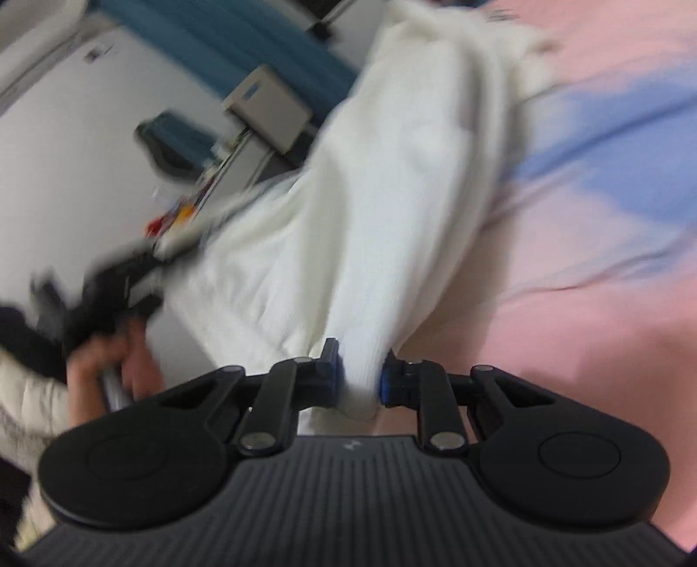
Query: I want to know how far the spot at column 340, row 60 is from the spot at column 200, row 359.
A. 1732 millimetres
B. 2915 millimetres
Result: A
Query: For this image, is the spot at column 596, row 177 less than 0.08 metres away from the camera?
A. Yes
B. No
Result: B
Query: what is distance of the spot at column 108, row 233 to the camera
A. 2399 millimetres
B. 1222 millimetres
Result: B
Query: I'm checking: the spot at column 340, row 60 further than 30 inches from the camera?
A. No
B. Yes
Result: B
